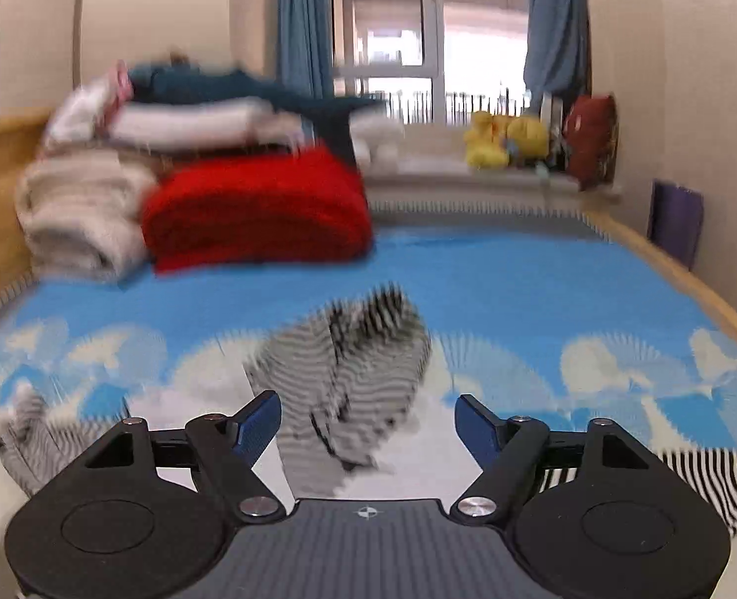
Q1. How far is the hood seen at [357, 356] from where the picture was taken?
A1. roughly 52.3 cm

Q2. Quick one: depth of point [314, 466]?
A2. roughly 36.9 cm

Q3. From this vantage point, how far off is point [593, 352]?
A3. roughly 52.3 cm

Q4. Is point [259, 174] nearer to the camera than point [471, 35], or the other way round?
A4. point [259, 174]

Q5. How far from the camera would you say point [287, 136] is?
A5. roughly 84.9 cm

